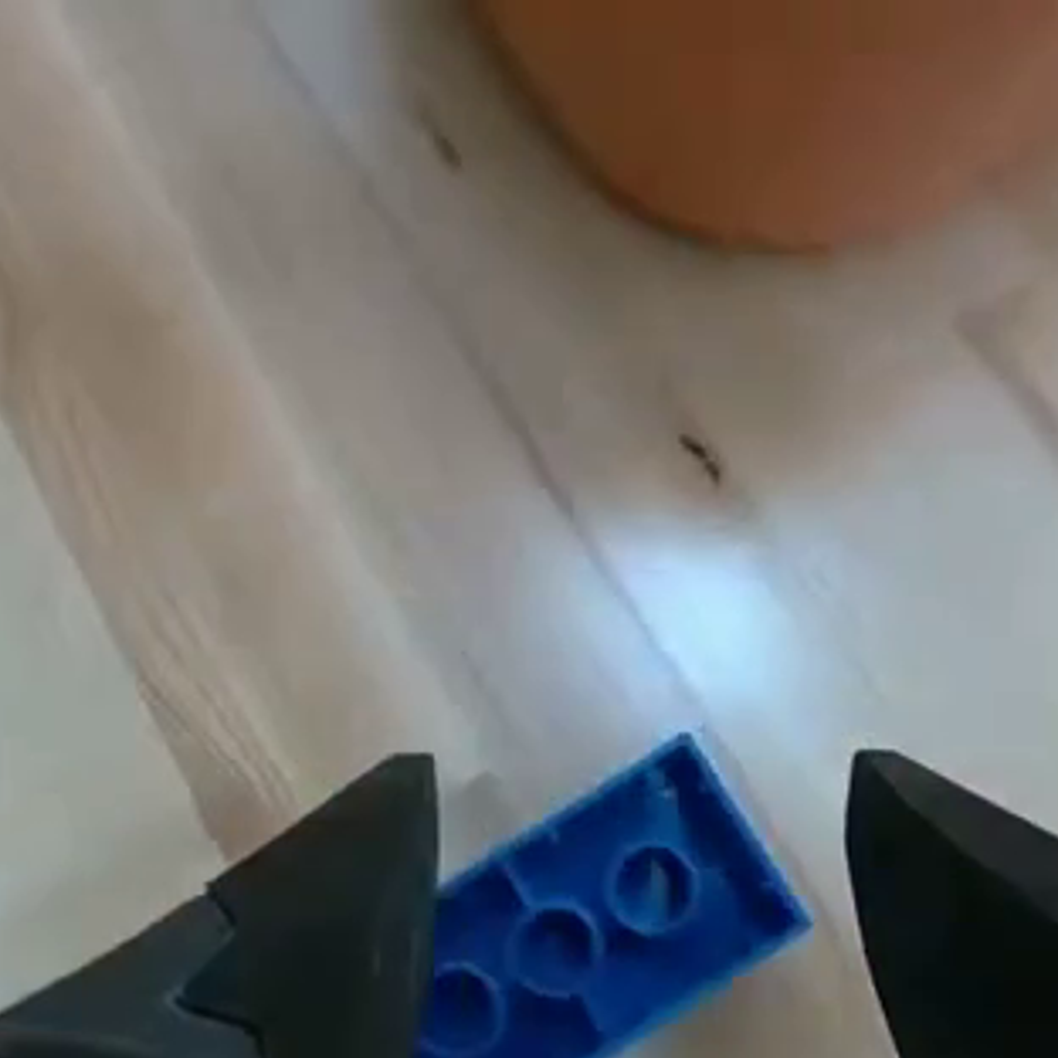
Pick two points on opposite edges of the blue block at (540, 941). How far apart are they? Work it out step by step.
Actual span ≈ 3.0 cm
Edges: (486, 858), (614, 1054)
Span in the image = √((614 - 486)² + (1054 - 858)²) = 234 px
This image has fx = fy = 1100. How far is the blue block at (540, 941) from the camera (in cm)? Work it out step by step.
Depth = focal length × actual span / span in the image = 1100 × 3.0 / 234 = 14.1 cm
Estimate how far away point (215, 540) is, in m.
0.19
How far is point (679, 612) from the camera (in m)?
0.18
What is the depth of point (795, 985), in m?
0.17
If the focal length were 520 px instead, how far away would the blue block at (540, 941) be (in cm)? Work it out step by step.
Depth = focal length × actual span / span in the image = 520 × 3.0 / 234 = 6.7 cm
